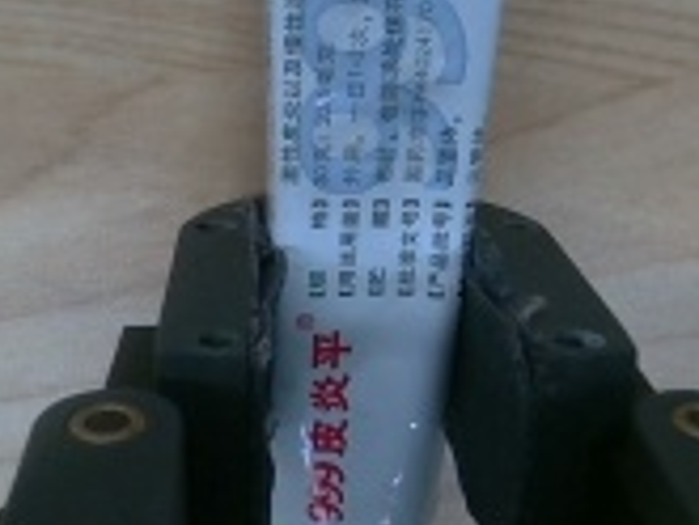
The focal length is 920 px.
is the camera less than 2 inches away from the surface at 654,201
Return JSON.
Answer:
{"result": false}
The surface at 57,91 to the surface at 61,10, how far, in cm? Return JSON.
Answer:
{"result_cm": 0.9}
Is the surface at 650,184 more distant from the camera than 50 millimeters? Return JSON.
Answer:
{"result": true}
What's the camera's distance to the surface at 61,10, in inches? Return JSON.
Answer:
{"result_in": 3.7}
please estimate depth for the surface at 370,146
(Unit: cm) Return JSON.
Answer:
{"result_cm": 7.6}
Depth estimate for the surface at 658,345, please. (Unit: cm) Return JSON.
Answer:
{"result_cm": 11.8}
